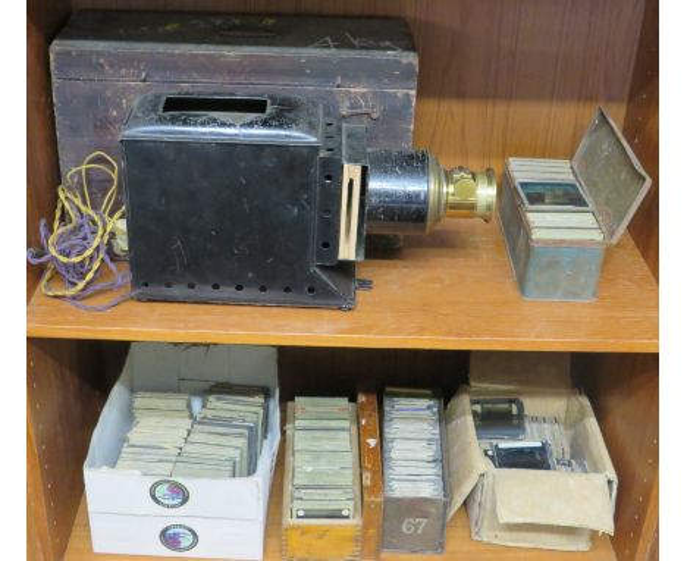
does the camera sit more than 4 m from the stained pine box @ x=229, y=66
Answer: nope
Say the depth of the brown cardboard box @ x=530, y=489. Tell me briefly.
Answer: Somewhere near 2.09 m.
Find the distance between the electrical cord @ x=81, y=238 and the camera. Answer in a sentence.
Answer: I'd say 1.95 m.
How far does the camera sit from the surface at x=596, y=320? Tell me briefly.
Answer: Approximately 1.92 m.
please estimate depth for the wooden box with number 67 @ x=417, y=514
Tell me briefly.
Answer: Somewhere near 2.10 m.
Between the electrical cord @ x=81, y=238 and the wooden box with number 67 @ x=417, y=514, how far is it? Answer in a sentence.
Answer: They're about 0.62 m apart.
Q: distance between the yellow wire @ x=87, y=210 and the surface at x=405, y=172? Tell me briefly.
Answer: Around 0.43 m.
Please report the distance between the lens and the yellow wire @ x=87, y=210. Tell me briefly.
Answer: 1.96 m or so.
